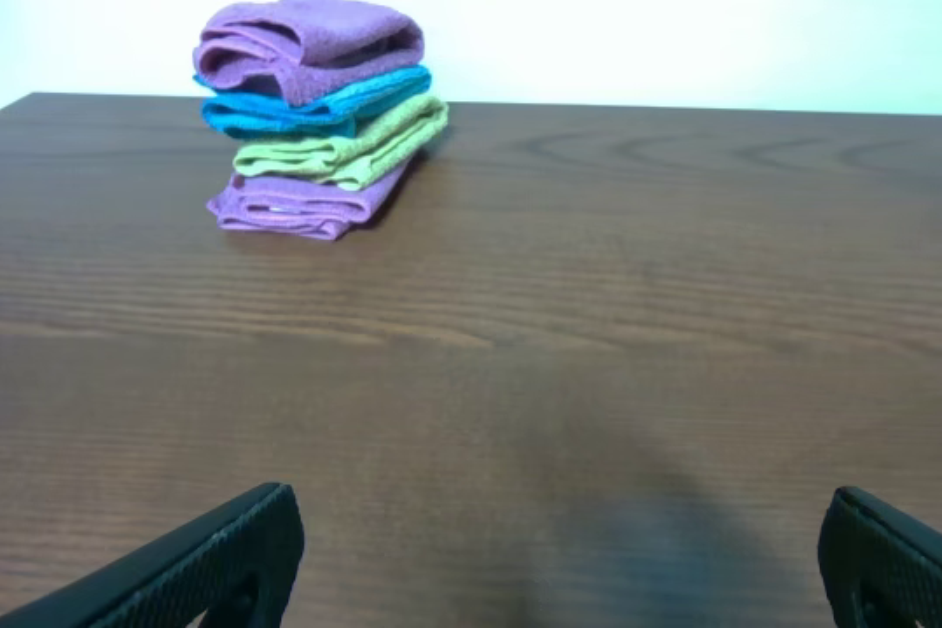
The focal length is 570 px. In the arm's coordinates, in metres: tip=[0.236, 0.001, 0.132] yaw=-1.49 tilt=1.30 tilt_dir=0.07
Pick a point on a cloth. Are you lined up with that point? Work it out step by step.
Cloth: pixel (294, 48)
Going straight down, the gripper lands: below the picture
Error right in the picture ≈ -0.167 m
Error up in the picture ≈ 0.336 m
Picture right, in the arm's axes = (cos(yaw), sin(yaw)) = (cos(-1.49), sin(-1.49)) = (0.081, -0.997)
Picture up, in the arm's axes = (-sin(yaw), cos(yaw)) = (0.997, 0.081)
Move = error right * picture right + error up * picture up = -0.167 * (0.081, -0.997) + 0.336 * (0.997, 0.081) = (0.321, 0.194) m
Goal = tip + move = (0.236, 0.001) + (0.321, 0.194) = (0.557, 0.195) m
Distance to move = sqrt(0.321^2 + 0.194^2) = 0.375 m
Lined up (within 0.02 m)? 0.375 >= 0.02, so no
